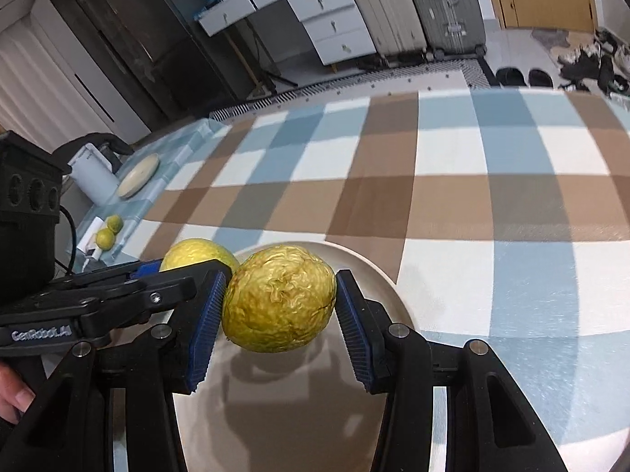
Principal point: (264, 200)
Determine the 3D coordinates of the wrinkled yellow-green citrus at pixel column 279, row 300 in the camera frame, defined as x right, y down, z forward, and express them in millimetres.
(0, 33, 98)
